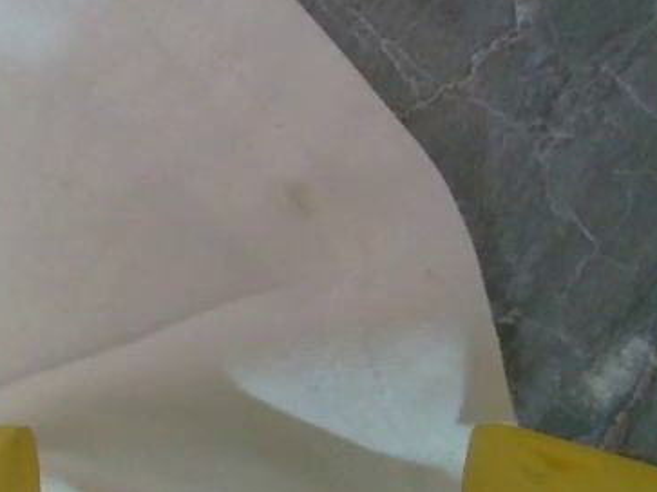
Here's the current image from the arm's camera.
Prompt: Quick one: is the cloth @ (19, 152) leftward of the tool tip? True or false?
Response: true

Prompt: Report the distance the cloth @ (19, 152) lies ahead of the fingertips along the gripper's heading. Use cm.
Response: 4.4 centimetres

